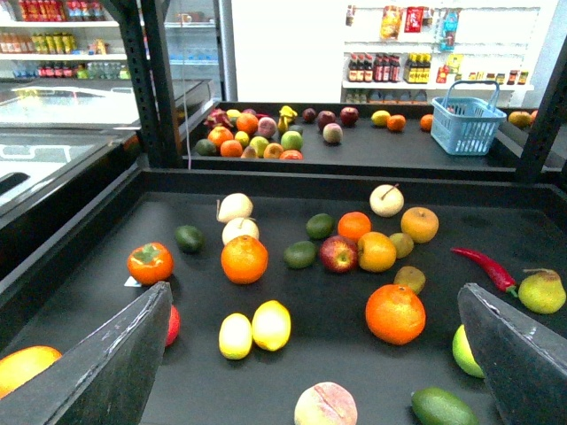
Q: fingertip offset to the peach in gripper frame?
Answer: 4.6 centimeters right / 37.8 centimeters down / 19.8 centimeters forward.
